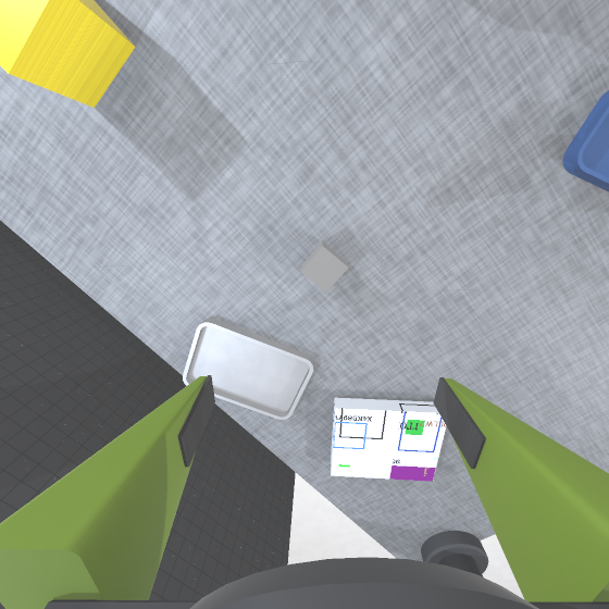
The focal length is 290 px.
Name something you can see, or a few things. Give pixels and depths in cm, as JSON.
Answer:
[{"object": "tray", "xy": [248, 369], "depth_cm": 33.3}, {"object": "block", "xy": [324, 266], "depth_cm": 25.8}, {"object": "box", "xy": [386, 438], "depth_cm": 33.8}]

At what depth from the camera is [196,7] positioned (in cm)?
22.2

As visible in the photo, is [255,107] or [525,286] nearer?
[255,107]

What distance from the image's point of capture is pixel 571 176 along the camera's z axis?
9.89 inches

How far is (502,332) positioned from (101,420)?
25.57 inches

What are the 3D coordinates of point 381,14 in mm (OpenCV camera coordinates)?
(59, -222, 219)

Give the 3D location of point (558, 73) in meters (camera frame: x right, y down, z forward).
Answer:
(0.201, -0.183, 0.226)

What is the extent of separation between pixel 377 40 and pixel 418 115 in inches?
2.50

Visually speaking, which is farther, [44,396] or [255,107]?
[44,396]

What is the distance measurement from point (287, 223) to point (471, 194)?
17.0cm

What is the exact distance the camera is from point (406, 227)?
27.3 cm

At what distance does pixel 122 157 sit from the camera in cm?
26.2

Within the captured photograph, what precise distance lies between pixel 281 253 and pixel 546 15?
0.27m

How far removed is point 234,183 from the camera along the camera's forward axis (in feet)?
0.87

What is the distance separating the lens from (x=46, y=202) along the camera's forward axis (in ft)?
0.92

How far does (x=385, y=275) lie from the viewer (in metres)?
0.29

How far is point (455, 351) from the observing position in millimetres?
316

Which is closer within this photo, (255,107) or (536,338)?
(255,107)
